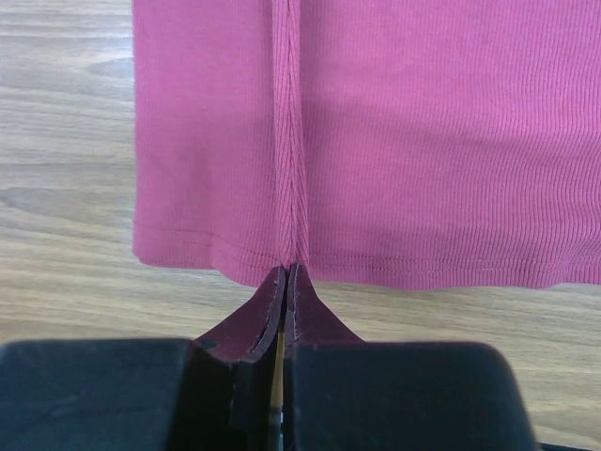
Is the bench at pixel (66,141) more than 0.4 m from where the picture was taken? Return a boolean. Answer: False
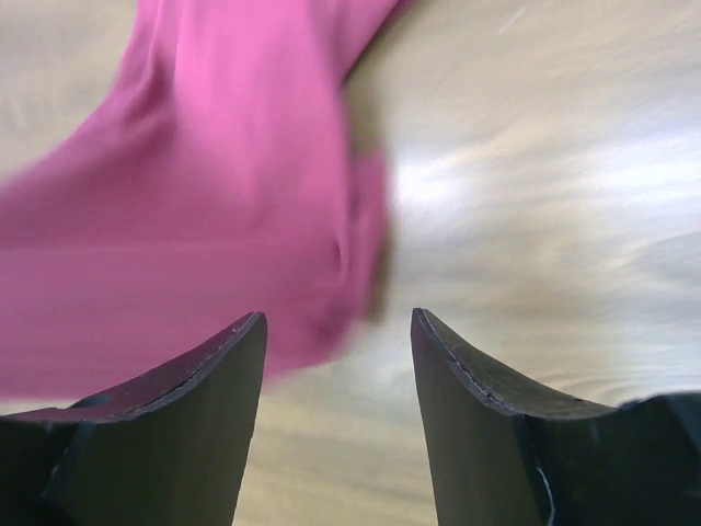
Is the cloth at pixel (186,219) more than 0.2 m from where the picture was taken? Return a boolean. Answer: True
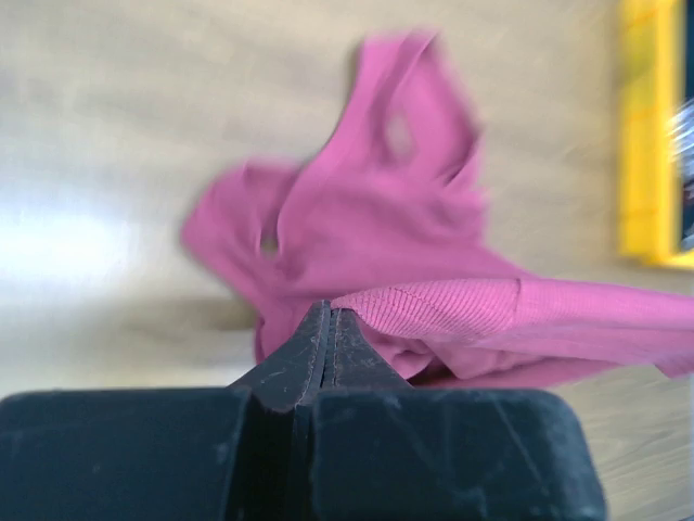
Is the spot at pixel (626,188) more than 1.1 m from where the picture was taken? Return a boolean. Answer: False
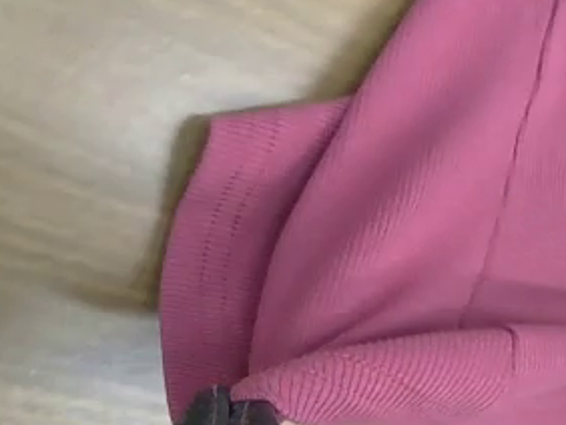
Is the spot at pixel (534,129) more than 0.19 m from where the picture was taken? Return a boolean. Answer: True
